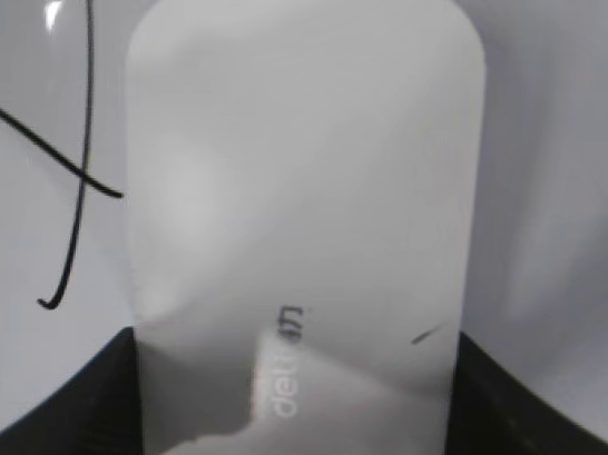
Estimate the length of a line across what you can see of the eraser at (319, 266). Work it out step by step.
Actual size: about 5.9 cm
Edges: (131, 266), (466, 266)
Size in the image = 466 - 131 = 335 px
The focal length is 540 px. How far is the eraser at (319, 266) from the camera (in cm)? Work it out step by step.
Distance from the camera = focal length * actual size / size in the image = 540 * 5.9 / 335 = 9.5 cm
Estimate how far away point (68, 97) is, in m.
0.123
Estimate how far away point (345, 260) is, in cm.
9.3
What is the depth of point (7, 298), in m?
0.142
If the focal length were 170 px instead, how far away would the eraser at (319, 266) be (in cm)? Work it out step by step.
Distance from the camera = focal length * actual size / size in the image = 170 * 5.9 / 335 = 3.0 cm
